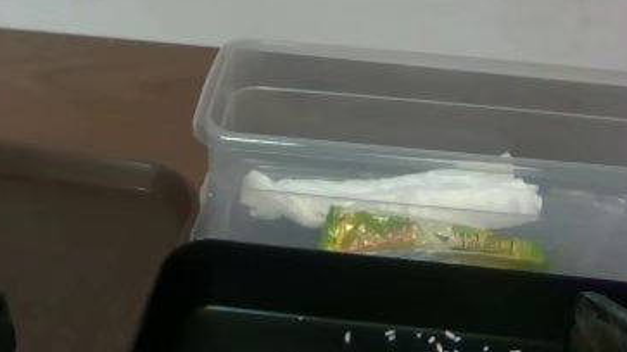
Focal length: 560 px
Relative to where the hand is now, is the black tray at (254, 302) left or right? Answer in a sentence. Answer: With respect to the fingers, the black tray at (254, 302) is located on the left.
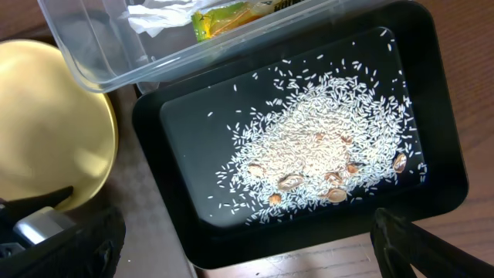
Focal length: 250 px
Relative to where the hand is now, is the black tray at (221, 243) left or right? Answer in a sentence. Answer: With respect to the fingers, the black tray at (221, 243) is located on the left.
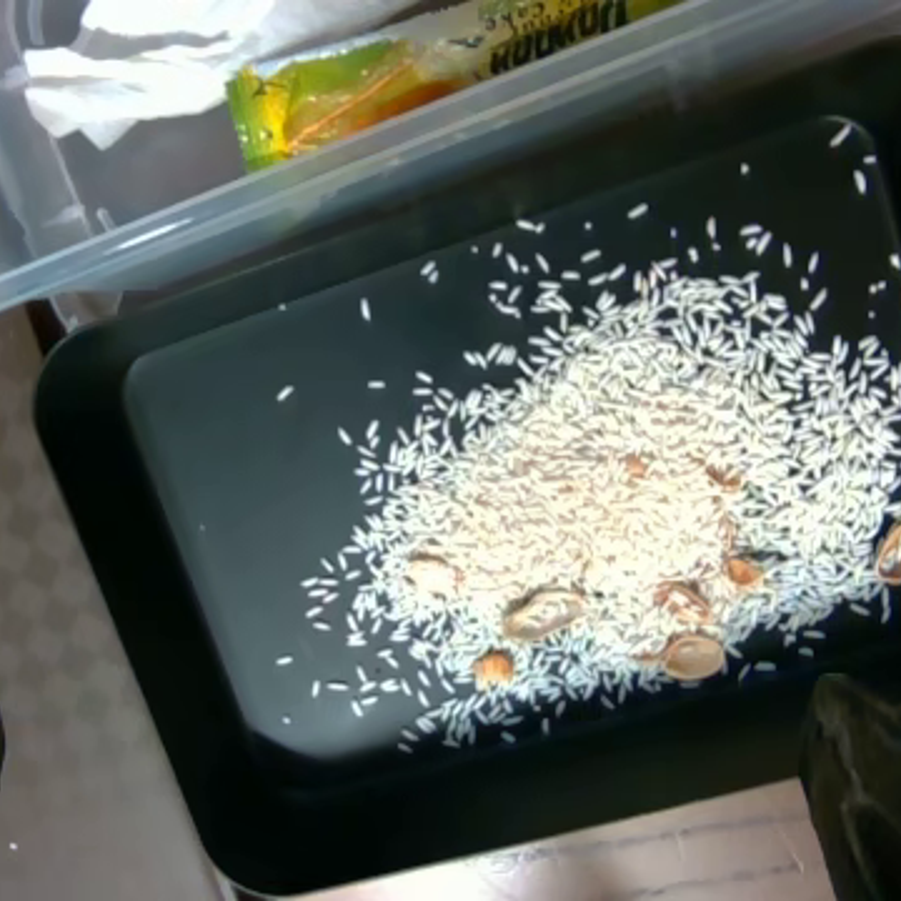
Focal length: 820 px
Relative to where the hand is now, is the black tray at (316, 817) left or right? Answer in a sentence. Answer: With respect to the fingers, the black tray at (316, 817) is located on the left.
